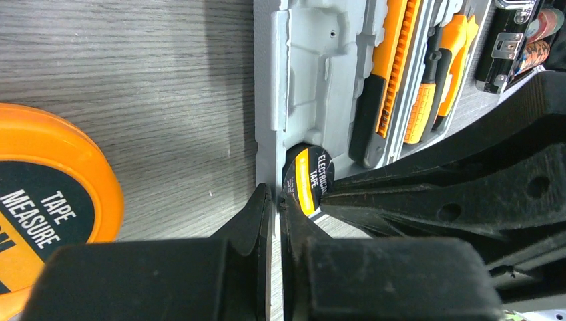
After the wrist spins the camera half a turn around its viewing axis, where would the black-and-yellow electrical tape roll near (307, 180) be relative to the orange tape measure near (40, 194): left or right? Left
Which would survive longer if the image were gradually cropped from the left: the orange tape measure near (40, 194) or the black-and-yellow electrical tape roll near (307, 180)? The black-and-yellow electrical tape roll
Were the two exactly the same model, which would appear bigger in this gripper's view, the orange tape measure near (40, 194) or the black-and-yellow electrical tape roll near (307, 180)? The orange tape measure
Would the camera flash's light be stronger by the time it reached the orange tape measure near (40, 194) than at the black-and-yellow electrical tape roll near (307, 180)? Yes
